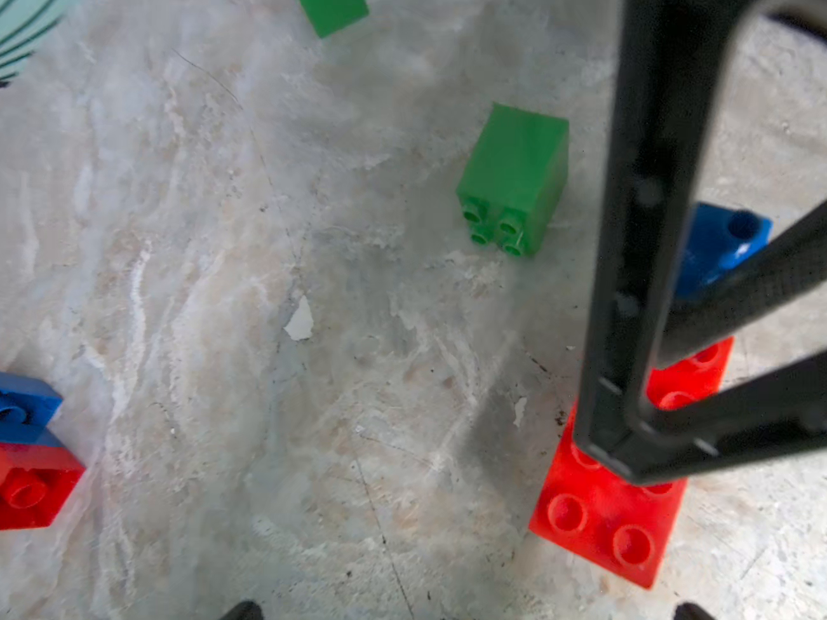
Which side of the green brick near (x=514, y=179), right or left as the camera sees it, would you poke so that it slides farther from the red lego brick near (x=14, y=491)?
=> left
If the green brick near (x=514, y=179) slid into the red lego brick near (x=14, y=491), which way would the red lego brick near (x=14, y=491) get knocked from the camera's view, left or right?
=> left
